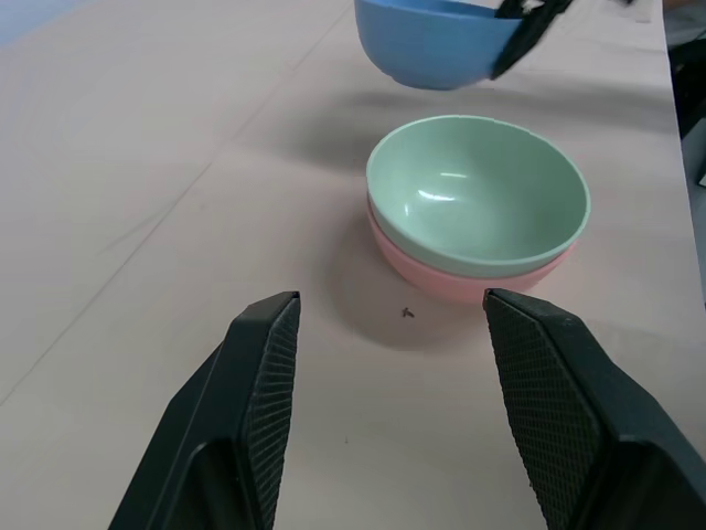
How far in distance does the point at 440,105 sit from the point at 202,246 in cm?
25.5

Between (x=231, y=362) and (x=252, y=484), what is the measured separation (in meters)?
0.018

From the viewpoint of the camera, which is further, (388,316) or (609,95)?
(609,95)

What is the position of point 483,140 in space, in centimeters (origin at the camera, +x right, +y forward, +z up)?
(9.1, 30.2, 8.8)

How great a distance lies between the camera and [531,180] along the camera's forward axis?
292 millimetres

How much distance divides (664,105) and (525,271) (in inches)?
13.06

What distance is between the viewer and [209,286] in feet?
0.974

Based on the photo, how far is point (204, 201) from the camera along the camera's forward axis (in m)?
0.346

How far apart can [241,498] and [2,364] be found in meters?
0.287

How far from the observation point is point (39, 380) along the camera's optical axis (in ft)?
0.851

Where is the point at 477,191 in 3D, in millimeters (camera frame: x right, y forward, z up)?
(91, 320, 55)

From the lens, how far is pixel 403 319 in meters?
0.273

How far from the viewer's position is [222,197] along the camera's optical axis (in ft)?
1.144

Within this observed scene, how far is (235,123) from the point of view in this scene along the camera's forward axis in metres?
0.413

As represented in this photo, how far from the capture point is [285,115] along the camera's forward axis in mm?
417

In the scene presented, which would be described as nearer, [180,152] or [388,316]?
[388,316]

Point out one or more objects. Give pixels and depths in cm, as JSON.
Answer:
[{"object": "pink bowl", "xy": [463, 283], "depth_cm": 23.5}]

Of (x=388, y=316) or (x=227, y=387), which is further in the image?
(x=388, y=316)
